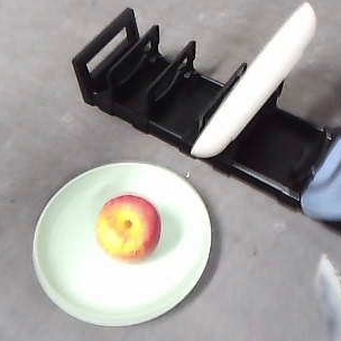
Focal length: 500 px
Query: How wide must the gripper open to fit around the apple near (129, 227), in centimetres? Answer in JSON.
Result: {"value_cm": 6.7}
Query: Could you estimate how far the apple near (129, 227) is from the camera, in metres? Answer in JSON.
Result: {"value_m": 0.528}
